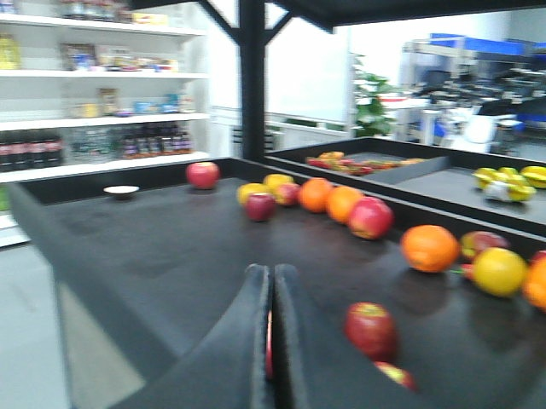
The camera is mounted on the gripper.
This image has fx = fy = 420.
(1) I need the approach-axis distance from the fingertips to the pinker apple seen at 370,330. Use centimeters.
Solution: 31.0
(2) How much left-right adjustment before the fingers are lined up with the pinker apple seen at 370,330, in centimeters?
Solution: 12.3 right
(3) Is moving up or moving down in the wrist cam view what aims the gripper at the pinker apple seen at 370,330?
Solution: down
